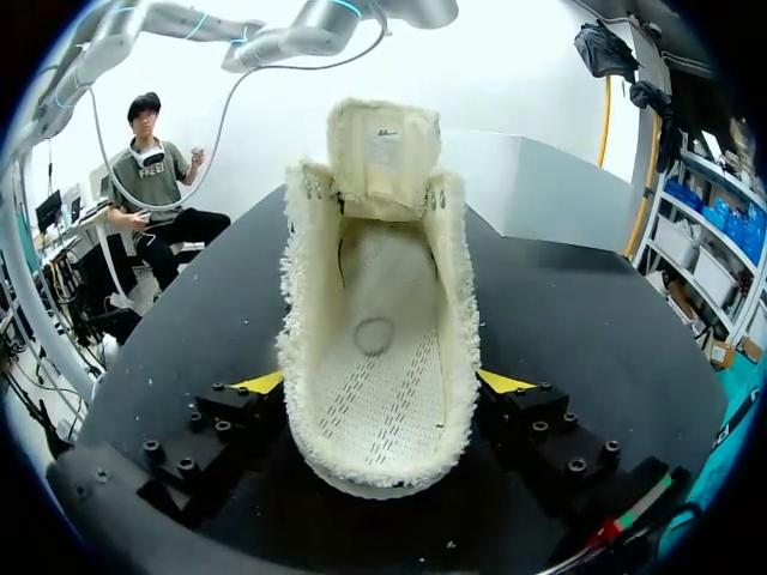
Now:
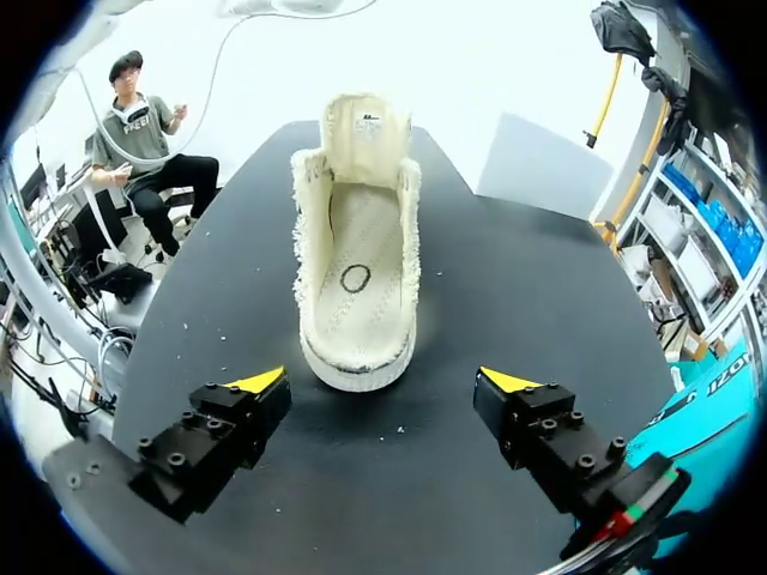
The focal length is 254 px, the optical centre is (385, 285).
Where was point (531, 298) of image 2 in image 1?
[587, 342]
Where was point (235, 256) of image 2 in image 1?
[221, 305]
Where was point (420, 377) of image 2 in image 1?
[475, 468]
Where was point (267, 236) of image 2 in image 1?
[262, 284]
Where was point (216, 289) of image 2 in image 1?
[193, 342]
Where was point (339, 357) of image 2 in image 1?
[352, 466]
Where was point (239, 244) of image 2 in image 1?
[227, 292]
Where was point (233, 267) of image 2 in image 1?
[216, 317]
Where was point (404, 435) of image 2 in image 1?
[456, 551]
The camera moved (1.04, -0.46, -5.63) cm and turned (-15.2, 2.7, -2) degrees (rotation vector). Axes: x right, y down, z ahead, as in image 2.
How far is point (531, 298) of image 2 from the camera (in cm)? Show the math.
In image 1: (587, 342)
Lens distortion: too large to triangulate
Depth by eye ≈ 22.9 cm
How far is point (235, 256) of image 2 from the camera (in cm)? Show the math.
In image 1: (221, 305)
Lens distortion: too large to triangulate
Depth by eye ≈ 21.8 cm
